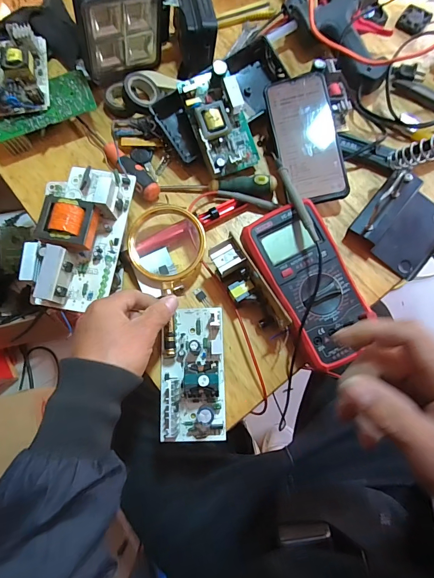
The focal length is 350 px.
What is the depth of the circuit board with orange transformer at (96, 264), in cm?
37.3
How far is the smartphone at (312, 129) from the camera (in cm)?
43.3
